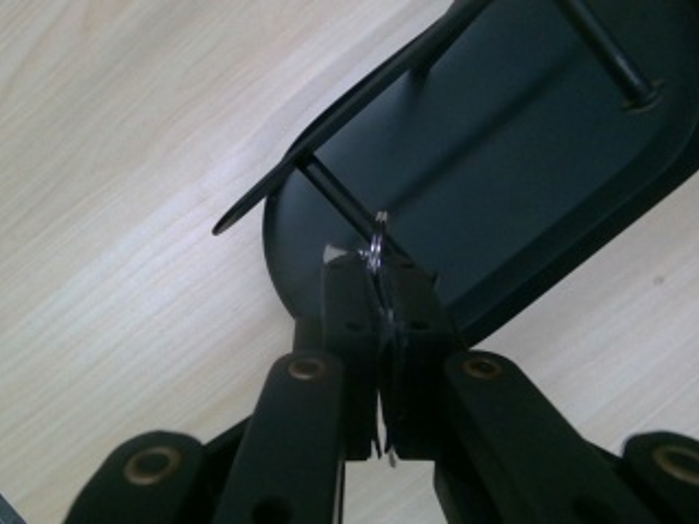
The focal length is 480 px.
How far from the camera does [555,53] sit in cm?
28.3

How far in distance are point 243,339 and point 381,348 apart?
21.6 centimetres

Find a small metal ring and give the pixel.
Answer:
(374, 247)

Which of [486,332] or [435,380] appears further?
[486,332]

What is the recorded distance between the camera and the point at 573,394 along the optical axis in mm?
303

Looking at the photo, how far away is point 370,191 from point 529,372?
5.89 inches

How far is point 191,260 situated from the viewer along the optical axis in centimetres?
28.1

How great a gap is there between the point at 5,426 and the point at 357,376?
304 mm

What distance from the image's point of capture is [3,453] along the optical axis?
282 mm

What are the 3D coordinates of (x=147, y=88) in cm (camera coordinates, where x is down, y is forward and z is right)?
(-10.2, 27.2, -11.9)

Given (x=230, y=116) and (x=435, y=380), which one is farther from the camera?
(x=230, y=116)

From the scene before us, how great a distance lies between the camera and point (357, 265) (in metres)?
0.125

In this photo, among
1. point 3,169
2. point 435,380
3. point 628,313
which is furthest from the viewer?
point 628,313

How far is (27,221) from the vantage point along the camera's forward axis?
273 millimetres

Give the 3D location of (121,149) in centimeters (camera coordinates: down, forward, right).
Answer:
(-6.7, 27.4, -13.6)

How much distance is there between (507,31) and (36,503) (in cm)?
40.8

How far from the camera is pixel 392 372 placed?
8.3 cm

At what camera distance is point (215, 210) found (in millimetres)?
280
